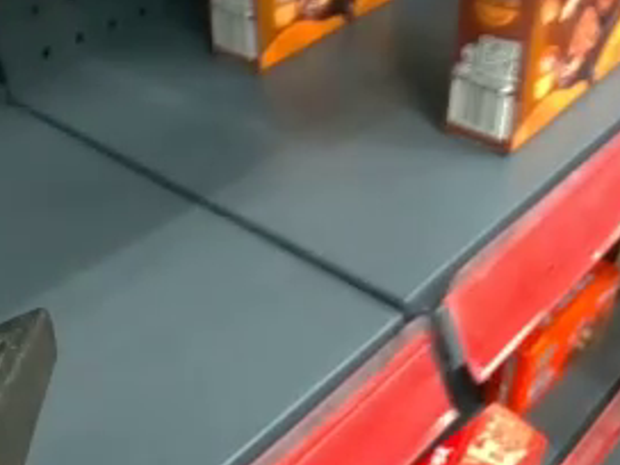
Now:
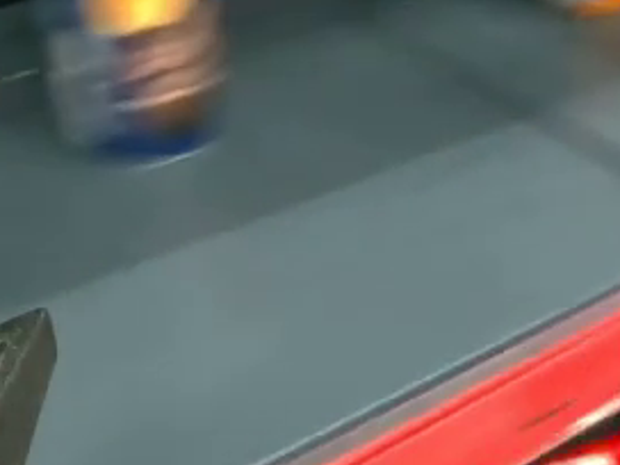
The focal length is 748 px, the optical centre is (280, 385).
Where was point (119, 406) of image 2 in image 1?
out of view
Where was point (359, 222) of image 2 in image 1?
out of view
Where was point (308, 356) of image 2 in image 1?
out of view
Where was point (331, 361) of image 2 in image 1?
out of view
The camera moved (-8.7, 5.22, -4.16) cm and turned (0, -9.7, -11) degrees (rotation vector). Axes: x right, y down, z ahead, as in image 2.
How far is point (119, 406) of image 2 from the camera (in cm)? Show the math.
Same point in image 1: out of view, so can't triangulate
Depth ≈ 23.5 cm
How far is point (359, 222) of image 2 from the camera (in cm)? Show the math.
Same point in image 1: out of view, so can't triangulate
Depth ≈ 29.5 cm
